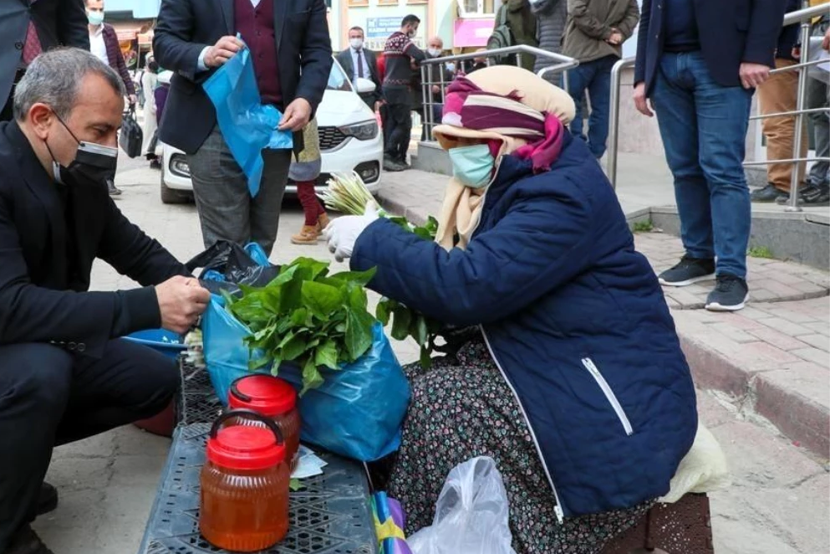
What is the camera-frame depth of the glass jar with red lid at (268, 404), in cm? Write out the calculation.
Edge pixels: (232, 382), (298, 448)
Real span parallel to the image plane: about 22.8 cm
Apparent span = sqrt((298 - 232)^2 + (448 - 382)^2) = 93 px
Focal length: about 840 px
Depth = focal length * real span / apparent span = 840 * 22.8 / 93 = 205.9 cm
